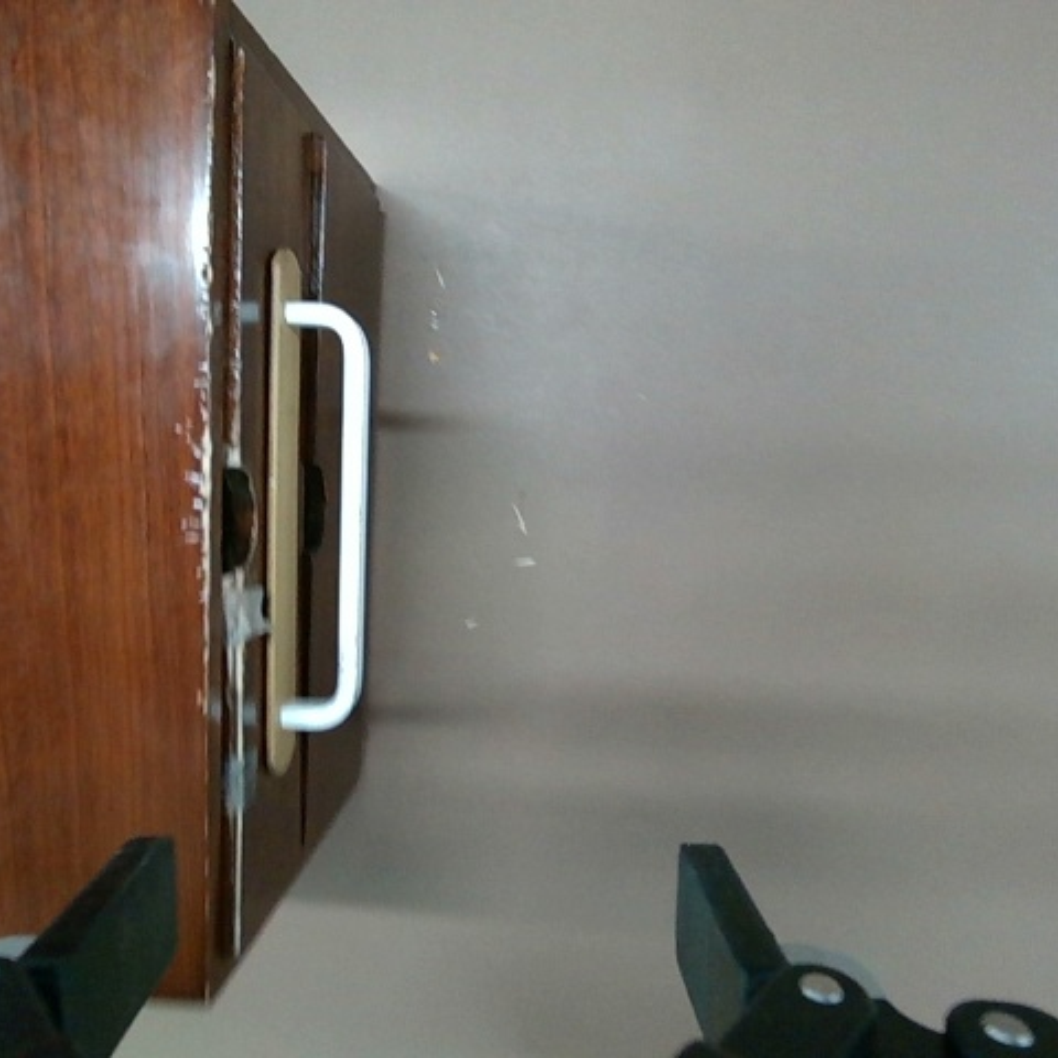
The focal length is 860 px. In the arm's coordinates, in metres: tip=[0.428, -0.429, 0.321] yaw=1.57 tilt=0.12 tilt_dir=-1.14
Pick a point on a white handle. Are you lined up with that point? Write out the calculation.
White handle: at (307, 715)
Where the gripper would land: (525, 570)
Error right in the image ≈ -0.075 m
Error up in the image ≈ -0.028 m
Image right, in the arm's axes = (cos(yaw), sin(yaw)) = (cos(1.57), sin(1.57)) = (0.001, 1.000)
Image up, in the arm's axes = (-sin(yaw), cos(yaw)) = (-1.000, 0.001)
Move = error right × image right + error up × image up = -0.075 × (0.001, 1.000) + (-0.028) × (-1.000, 0.001) = (0.028, -0.075) m
Goal = tip + move = (0.428, -0.429) + (0.028, -0.075) = (0.456, -0.504) m
Length of the move = √(0.028² + (-0.075)²) = 0.080 m
Lined up (within 0.02 m)? 0.080 ≥ 0.02, so no
